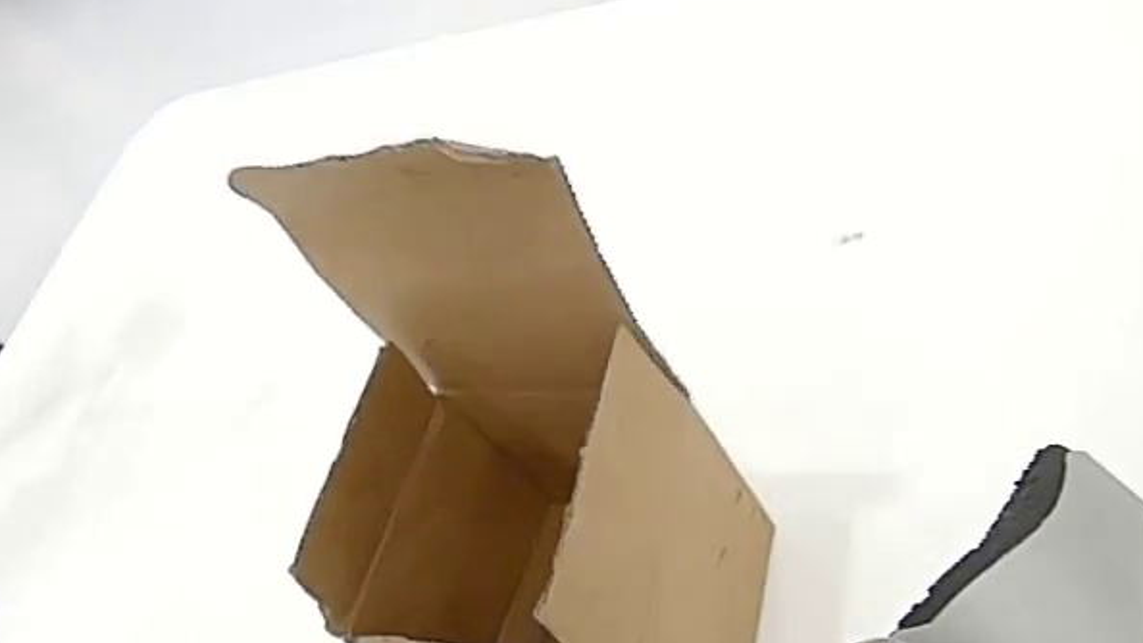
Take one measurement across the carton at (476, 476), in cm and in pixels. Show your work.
Real span ≈ 11.1 cm
Edge pixels: (315, 502), (718, 439)
Apparent span = √((718 − 315)² + (502 − 439)²) = 408 px
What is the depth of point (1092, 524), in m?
0.094
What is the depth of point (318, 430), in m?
0.436
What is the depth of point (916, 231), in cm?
30.7
